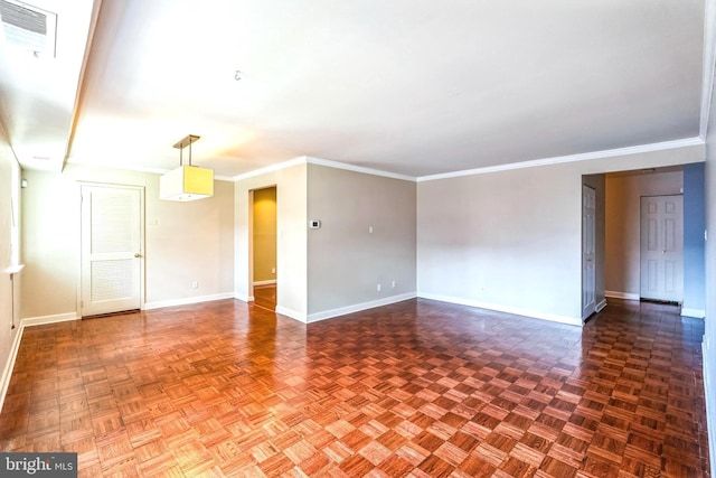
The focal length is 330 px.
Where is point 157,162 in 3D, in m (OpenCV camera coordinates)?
(-3.14, -1.19, 5.14)

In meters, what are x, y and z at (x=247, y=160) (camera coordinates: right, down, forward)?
(-1.68, -1.19, 5.01)

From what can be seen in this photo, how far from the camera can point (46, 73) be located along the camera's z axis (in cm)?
191

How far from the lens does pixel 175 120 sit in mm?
3148

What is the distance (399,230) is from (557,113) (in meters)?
3.55

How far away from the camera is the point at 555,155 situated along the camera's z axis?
4.58 meters

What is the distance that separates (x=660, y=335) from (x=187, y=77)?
5829 millimetres

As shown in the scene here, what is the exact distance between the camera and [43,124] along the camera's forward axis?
9.12 feet

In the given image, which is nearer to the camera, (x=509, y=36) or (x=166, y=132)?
(x=509, y=36)

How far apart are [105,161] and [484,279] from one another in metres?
6.34

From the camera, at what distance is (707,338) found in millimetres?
2678

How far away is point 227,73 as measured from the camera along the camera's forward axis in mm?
2230

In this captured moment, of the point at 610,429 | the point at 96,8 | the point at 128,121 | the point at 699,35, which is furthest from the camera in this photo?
the point at 128,121

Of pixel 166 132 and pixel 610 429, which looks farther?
pixel 166 132

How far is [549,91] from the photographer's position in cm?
253

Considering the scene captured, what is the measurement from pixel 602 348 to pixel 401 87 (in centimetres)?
361

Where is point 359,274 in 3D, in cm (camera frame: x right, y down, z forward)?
(3, 60, 554)

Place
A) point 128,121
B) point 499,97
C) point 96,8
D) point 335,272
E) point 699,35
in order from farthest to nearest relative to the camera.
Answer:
point 335,272
point 128,121
point 499,97
point 699,35
point 96,8

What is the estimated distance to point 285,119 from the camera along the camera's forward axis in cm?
313

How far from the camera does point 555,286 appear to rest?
4832 mm

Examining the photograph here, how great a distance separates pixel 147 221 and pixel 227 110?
367 cm

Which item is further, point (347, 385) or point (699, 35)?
point (347, 385)

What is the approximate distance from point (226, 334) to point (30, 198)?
11.1 ft
